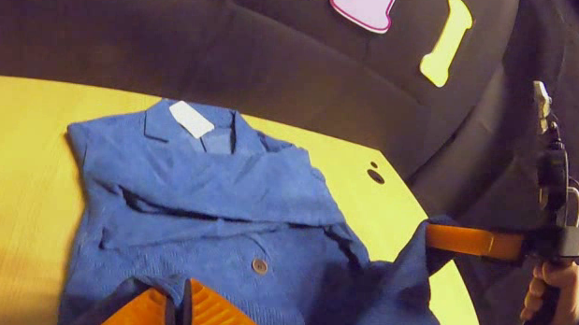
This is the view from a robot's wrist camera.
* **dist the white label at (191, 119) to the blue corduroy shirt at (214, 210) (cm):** 26
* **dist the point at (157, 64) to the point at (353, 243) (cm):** 46
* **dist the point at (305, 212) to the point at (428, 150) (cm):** 79
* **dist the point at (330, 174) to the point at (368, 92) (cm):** 26
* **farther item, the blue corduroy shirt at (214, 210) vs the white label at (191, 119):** white label
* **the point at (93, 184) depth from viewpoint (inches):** 11
